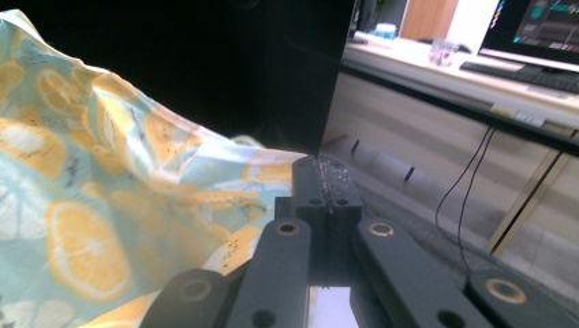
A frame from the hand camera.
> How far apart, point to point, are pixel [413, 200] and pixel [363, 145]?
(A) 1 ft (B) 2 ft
B
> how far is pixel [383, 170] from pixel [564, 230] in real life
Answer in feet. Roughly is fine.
3 ft.
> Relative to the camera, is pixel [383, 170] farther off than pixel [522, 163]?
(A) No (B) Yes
B
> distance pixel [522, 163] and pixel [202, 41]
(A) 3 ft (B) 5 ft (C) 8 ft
B
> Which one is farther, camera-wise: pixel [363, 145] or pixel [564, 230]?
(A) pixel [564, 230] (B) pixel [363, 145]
B
